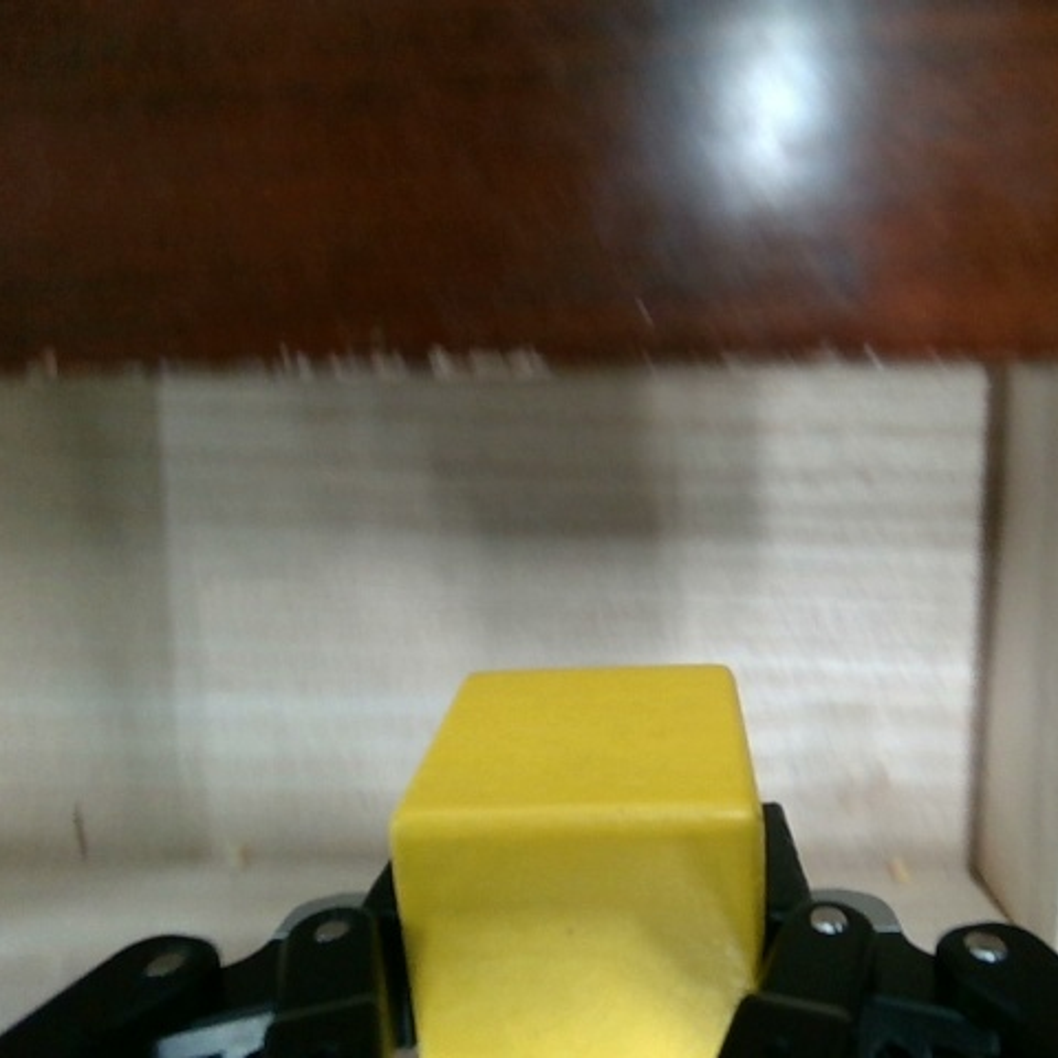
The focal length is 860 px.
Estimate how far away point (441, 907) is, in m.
0.115
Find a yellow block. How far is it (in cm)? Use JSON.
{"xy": [580, 838], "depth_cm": 11.5}
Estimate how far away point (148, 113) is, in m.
0.151
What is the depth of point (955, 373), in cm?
23.9
